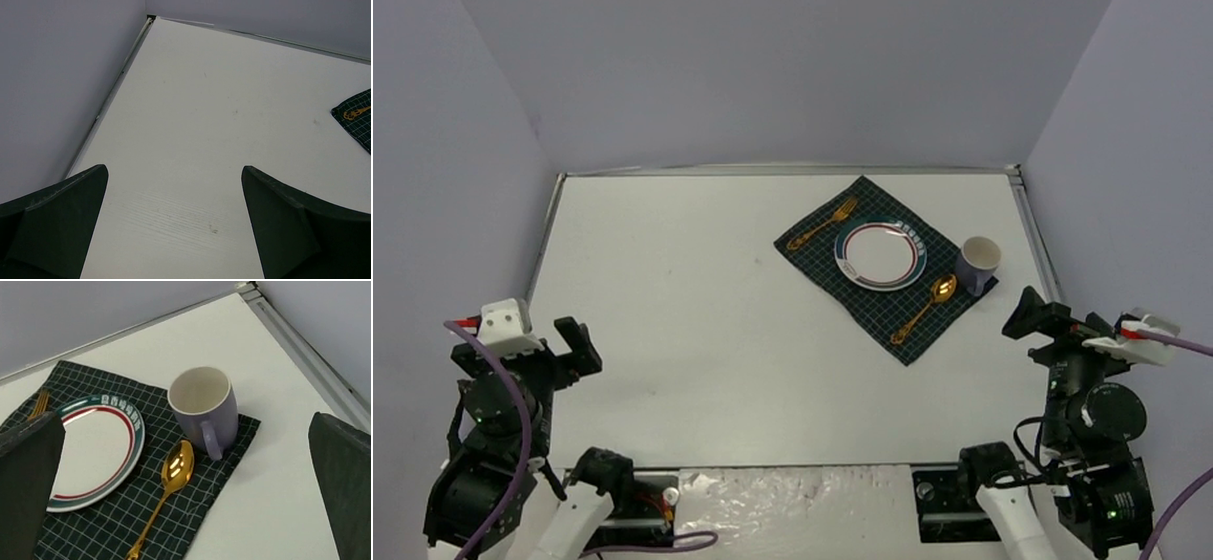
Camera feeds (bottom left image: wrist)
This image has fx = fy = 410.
* **the spoon seen at (155, 511) left-right relation to gripper:** Left.
* **remaining TCP advance to the spoon seen at (155, 511):** 11.4 cm.
